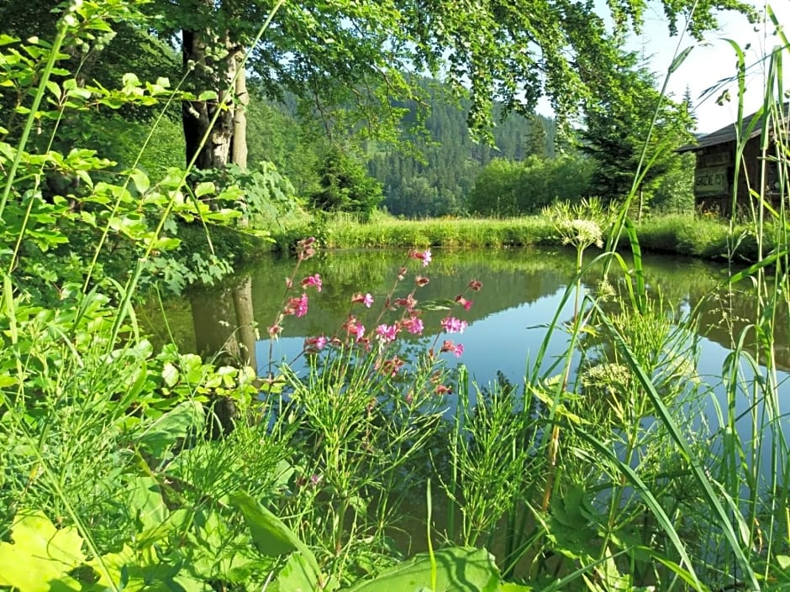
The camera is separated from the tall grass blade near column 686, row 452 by 101.1cm.
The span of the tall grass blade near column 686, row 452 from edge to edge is 1.4cm.
